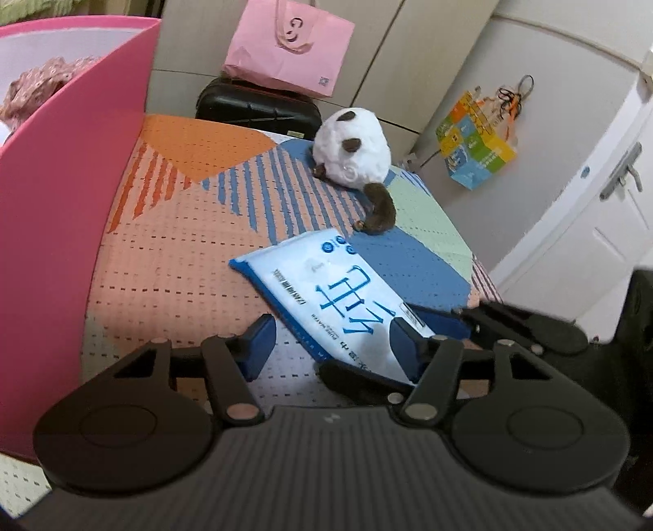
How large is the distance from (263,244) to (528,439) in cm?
18.7

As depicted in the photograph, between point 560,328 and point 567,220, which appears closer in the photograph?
point 560,328

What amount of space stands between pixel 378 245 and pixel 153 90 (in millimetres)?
922

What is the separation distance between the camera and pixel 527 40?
66.4 centimetres

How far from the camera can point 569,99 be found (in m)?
0.551

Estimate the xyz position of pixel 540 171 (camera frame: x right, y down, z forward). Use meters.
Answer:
(0.566, -0.215, 0.656)

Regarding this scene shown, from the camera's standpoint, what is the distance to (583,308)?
1084mm

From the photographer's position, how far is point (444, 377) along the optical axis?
0.240ft

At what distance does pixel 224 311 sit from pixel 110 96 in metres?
0.134

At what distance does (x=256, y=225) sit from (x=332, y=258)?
6.4 cm

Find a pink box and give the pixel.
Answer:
[61,204]

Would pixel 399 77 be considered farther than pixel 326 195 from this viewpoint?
Yes

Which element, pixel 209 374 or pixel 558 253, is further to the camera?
pixel 558 253

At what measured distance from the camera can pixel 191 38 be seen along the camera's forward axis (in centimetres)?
66.3

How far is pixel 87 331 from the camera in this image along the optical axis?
11.2 centimetres

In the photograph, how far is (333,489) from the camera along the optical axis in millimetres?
39

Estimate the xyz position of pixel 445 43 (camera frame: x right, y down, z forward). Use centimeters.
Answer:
(41.4, -74.8, 84.6)

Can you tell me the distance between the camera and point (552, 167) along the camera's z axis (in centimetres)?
61.9

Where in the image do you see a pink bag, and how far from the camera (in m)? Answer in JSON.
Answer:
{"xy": [286, 45], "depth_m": 0.672}
